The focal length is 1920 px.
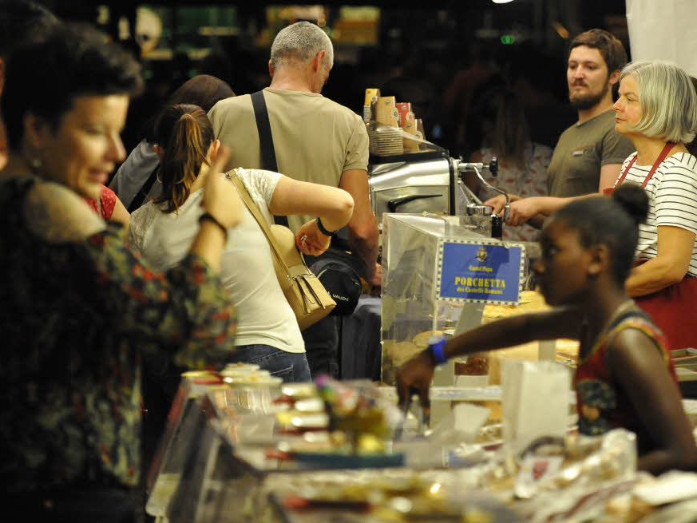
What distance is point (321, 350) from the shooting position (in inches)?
333

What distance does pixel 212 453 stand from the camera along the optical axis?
3933 millimetres

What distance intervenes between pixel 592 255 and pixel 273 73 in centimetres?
518

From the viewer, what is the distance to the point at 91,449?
348cm

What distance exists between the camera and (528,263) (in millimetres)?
8823

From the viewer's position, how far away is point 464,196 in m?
10.2

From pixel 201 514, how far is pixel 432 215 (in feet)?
13.3

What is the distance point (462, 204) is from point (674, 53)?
1962 mm

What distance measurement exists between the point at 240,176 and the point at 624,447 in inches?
136

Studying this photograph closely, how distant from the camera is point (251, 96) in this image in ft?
29.0

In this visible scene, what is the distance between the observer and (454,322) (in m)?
6.84

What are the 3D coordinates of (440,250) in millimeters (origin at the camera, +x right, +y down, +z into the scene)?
(296, -36, 6180)

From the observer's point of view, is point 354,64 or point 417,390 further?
point 354,64

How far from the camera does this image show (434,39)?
17.0m

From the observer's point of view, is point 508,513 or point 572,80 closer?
point 508,513

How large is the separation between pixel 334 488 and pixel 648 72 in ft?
17.3

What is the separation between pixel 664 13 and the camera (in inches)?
444

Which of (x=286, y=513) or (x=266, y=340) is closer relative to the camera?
(x=286, y=513)

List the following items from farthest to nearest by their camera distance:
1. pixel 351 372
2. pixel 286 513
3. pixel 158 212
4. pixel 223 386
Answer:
1. pixel 351 372
2. pixel 158 212
3. pixel 223 386
4. pixel 286 513

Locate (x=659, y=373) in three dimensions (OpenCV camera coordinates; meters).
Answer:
(0.64, 0.23, 3.95)

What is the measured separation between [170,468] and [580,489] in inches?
63.6

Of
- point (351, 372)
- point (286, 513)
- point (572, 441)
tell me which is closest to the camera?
point (286, 513)

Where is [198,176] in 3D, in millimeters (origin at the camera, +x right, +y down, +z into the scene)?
(-516, -294, 6589)
